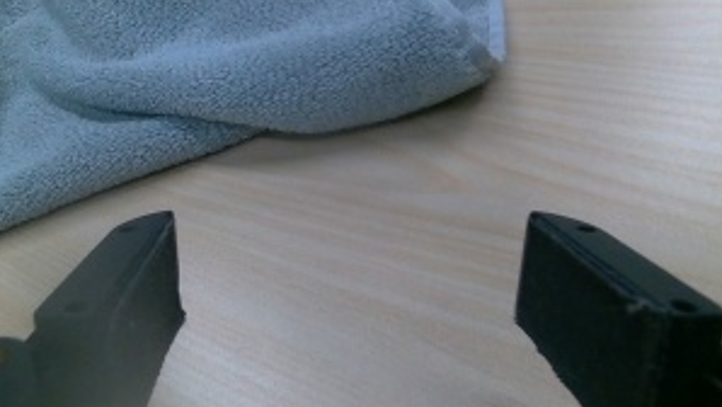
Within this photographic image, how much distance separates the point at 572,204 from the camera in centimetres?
17.7

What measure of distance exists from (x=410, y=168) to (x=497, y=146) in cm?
3.2

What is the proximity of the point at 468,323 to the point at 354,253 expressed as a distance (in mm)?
42

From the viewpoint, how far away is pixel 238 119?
0.195 m

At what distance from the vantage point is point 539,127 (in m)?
0.202

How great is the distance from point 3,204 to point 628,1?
280 mm

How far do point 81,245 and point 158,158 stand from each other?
0.044 m

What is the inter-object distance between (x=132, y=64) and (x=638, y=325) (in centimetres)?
20.3

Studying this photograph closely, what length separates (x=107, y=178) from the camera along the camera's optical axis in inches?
7.81

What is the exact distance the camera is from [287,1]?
0.215 metres

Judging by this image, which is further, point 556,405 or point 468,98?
point 468,98

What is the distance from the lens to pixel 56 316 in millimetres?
62

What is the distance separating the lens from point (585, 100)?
0.689 ft

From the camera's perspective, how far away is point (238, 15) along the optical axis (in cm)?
21.8

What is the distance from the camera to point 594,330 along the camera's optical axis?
8.1cm

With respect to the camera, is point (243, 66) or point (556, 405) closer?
point (556, 405)

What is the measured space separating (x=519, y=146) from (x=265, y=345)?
4.48 inches

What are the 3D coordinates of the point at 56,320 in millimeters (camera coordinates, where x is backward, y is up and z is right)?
(-62, -15, -38)

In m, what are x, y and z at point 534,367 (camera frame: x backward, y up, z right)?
(-0.141, -0.042, 0.044)

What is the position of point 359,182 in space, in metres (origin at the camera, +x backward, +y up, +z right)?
(-0.193, 0.007, -0.001)
